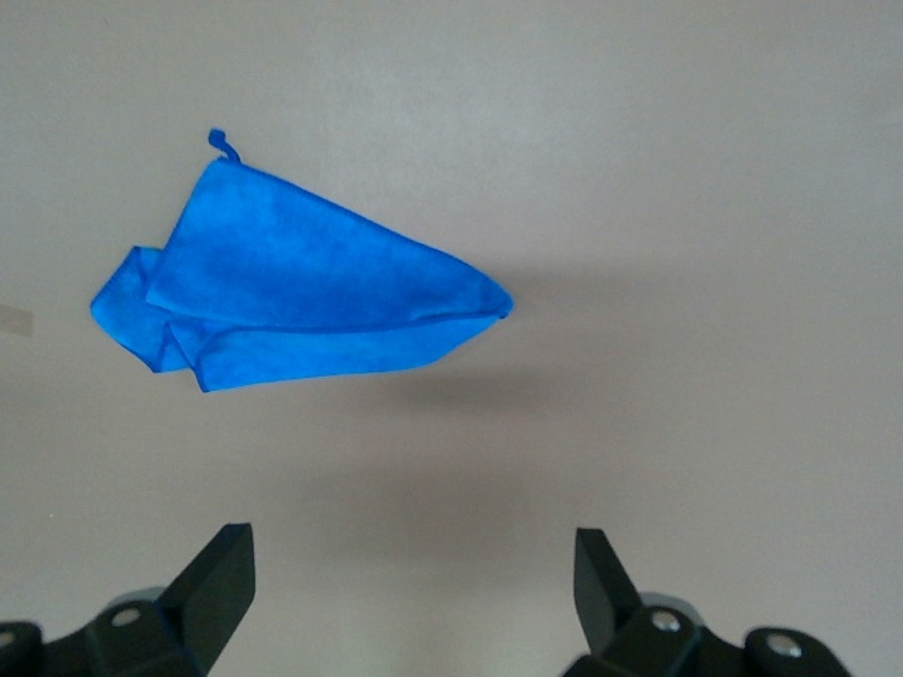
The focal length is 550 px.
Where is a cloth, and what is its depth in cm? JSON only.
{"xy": [271, 285], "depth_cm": 46.1}
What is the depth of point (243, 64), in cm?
42.2
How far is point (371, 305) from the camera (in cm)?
46.7
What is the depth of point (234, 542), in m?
0.137
